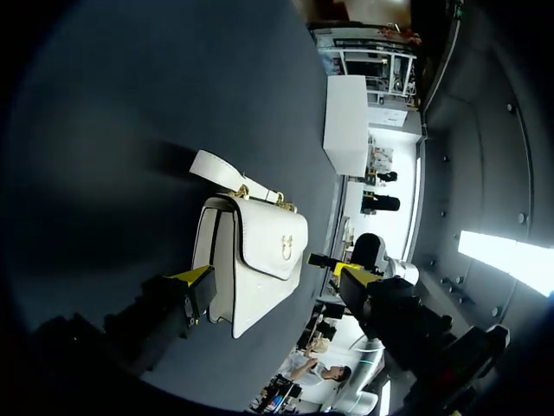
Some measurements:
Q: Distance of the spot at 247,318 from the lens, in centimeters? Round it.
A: 16cm
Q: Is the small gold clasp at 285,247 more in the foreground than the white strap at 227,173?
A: No
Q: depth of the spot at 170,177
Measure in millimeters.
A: 134mm
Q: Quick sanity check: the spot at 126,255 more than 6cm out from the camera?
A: Yes
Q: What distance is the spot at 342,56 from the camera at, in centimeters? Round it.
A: 209cm
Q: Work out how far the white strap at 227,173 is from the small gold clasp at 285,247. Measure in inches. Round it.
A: 5in
